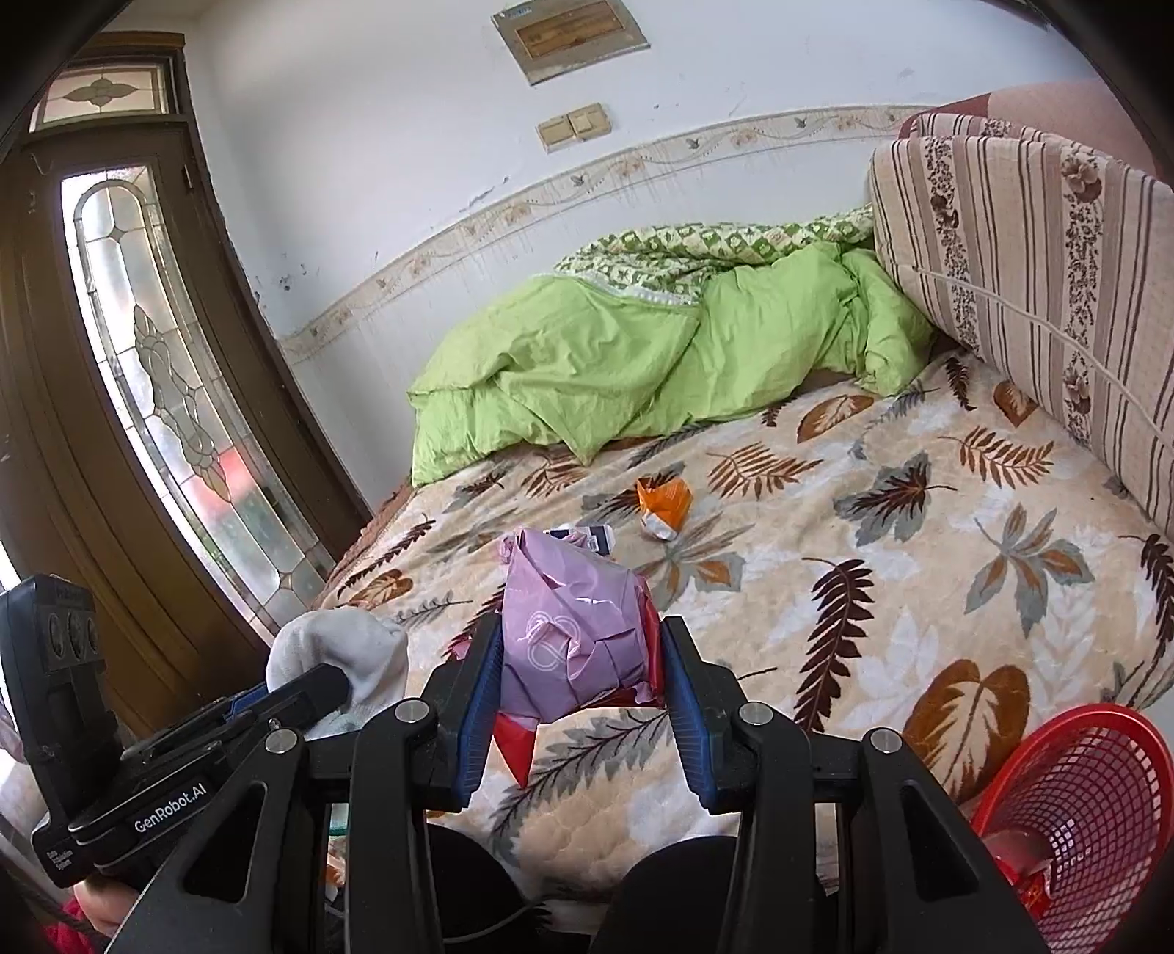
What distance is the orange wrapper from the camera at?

51.3 cm

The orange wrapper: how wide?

6.0 cm

